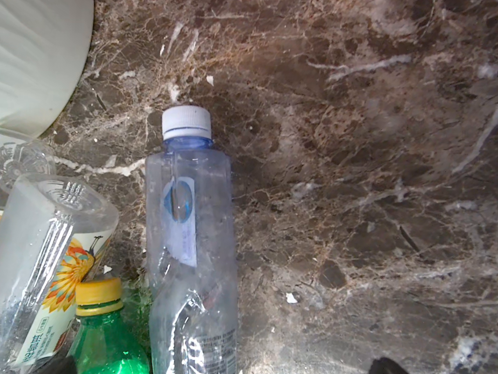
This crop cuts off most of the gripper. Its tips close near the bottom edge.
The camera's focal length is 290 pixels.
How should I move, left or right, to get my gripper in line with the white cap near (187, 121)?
Left.
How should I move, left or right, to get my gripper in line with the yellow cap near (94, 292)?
Left.
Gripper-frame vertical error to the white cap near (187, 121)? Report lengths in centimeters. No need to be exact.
Up 5 centimeters.
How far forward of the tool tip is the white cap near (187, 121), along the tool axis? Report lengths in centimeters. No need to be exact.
12 centimeters.
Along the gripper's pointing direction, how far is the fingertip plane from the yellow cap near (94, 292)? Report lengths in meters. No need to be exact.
0.09 meters.
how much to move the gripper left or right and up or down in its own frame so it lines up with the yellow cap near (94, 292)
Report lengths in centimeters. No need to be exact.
Left 8 centimeters, down 5 centimeters.
